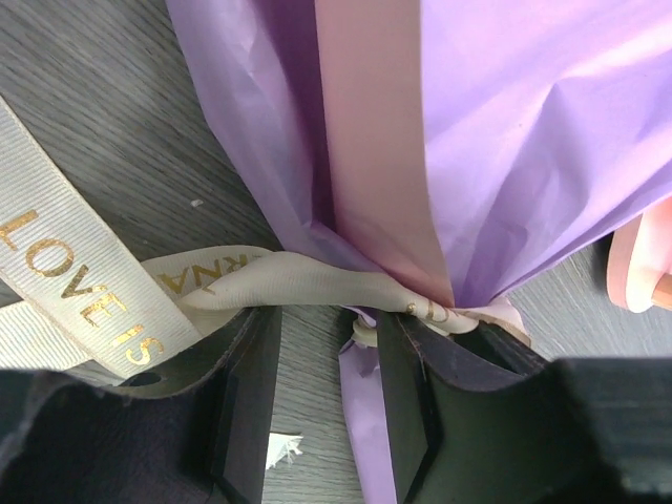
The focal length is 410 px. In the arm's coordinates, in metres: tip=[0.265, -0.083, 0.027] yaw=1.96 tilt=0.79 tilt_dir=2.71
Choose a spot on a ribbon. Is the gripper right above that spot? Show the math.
Ribbon: pixel (284, 289)
Going straight down, the gripper lands at: (327, 304)
Offset right in the image: about -0.021 m
Offset up in the image: about 0.015 m
Image right, in the arm's axes = (cos(yaw), sin(yaw)) = (cos(1.96), sin(1.96)) = (-0.379, 0.925)
Image up, in the arm's axes = (-sin(yaw), cos(yaw)) = (-0.925, -0.379)
Move = offset right * image right + offset up * image up = -0.021 * (-0.379, 0.925) + 0.015 * (-0.925, -0.379) = (-0.006, -0.025) m
Goal = tip + move = (0.265, -0.083) + (-0.006, -0.025) = (0.259, -0.108) m
Distance to move = sqrt((-0.006)^2 + (-0.025)^2) = 0.026 m
Lined up (within 0.02 m)? 0.026 >= 0.02, so no
